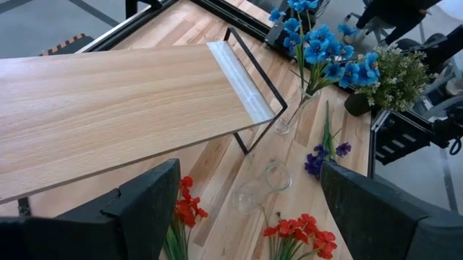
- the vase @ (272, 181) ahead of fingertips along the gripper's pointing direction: 22.8 cm.
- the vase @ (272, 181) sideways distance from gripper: 5.2 cm right.
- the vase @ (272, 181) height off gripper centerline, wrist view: 14.7 cm down.
